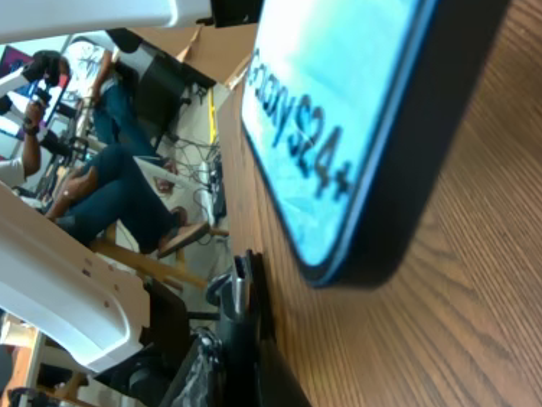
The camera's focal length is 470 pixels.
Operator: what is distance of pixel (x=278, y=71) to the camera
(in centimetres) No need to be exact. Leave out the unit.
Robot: 8
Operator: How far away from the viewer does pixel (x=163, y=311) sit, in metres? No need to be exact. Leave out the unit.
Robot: 0.39
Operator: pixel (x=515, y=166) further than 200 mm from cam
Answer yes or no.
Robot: Yes.
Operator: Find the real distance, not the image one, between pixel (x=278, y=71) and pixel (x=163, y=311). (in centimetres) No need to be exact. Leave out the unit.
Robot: 34
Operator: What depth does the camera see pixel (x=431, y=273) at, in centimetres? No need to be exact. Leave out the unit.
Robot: 36
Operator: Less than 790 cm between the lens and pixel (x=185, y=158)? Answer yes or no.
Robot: Yes.
